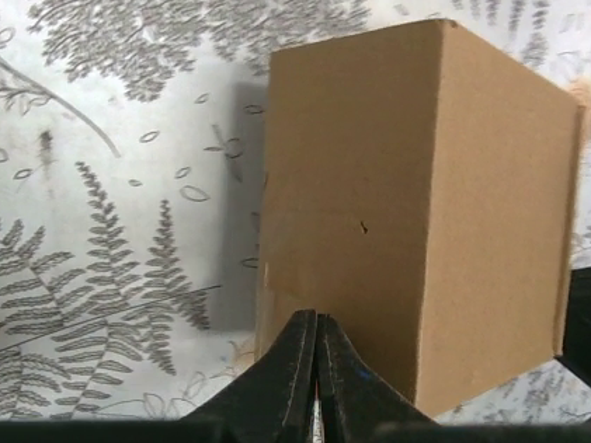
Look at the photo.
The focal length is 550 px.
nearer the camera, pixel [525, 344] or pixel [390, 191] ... Pixel [390, 191].
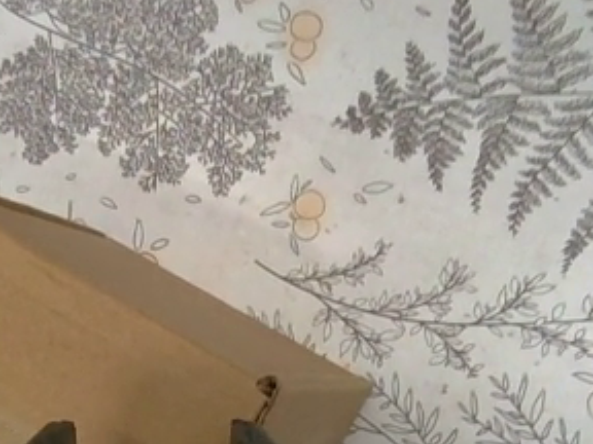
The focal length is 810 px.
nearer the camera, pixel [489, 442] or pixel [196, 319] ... Pixel [196, 319].
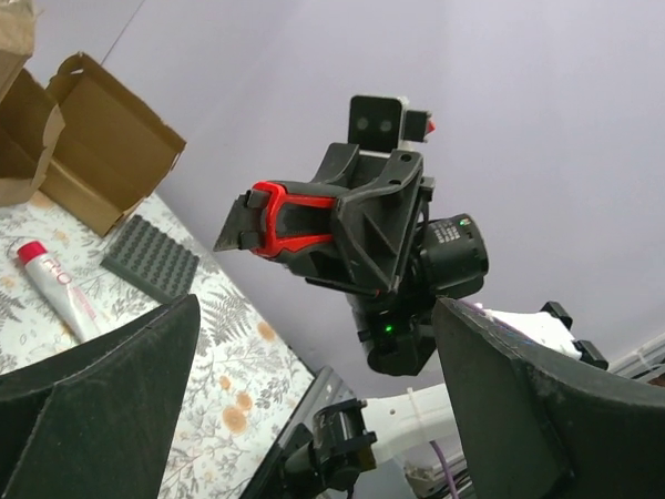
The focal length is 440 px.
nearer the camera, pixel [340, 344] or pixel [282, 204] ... Pixel [282, 204].
